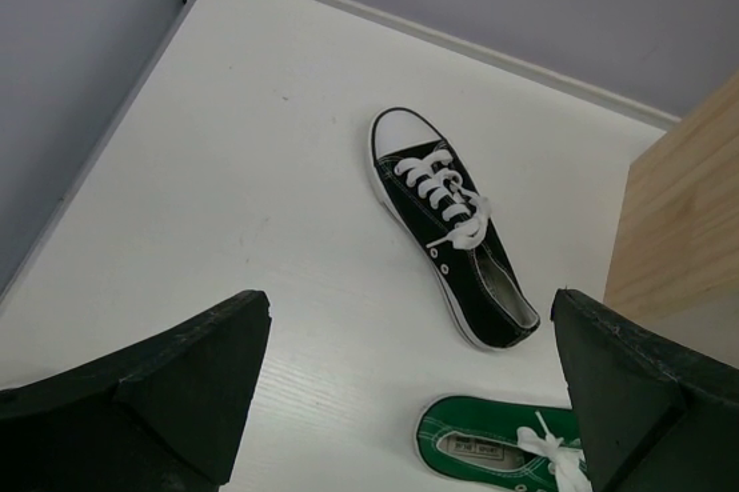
Teleop check — nudging the hand 2.9 centimetres forward, would it still be short of the green shoe near column 470, row 438? Return a boolean.
Answer: true
Please report the distance between the fingertips and the black shoe near column 422, row 182.
Answer: My estimate: 31.5 centimetres.
Quick one: lateral offset from the jaws to the green shoe near column 470, row 438?
Answer: 3.5 centimetres right, more or less.
